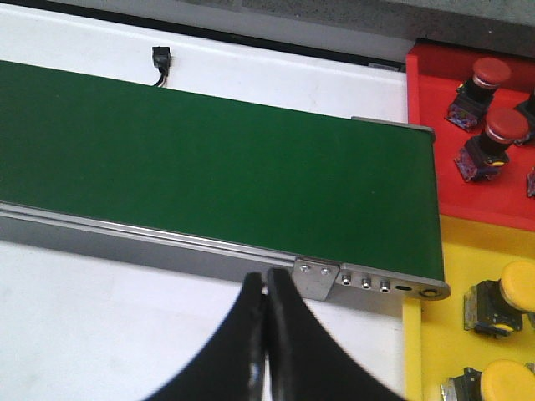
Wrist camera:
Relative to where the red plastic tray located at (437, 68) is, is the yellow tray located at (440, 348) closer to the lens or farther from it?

Closer.

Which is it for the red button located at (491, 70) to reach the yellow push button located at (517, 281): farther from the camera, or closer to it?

Closer.

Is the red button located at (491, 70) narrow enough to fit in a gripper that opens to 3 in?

Yes.

